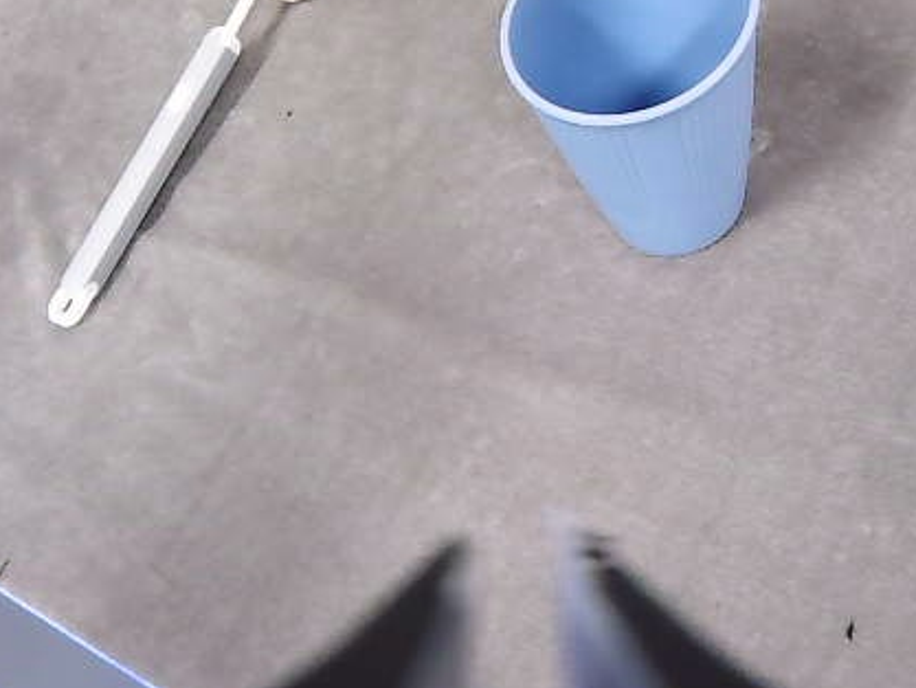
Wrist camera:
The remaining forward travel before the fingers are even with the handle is 0.365 meters.
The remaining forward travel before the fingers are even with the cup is 0.274 meters.
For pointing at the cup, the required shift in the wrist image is up.
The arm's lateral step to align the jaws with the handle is 0.200 meters left.
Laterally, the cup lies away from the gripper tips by 0.040 meters right.
